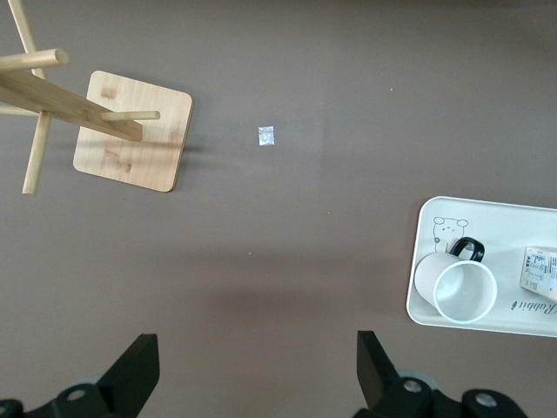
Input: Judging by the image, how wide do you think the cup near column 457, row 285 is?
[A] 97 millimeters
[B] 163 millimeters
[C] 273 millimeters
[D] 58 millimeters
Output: A
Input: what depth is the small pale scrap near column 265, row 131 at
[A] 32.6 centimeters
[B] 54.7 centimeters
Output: B
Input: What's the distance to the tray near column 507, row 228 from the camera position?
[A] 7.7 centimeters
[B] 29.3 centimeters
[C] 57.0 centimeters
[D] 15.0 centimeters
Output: C
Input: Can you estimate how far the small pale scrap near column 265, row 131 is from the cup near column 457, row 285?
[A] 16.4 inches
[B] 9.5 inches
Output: A
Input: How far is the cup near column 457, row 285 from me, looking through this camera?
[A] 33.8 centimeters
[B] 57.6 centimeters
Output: B
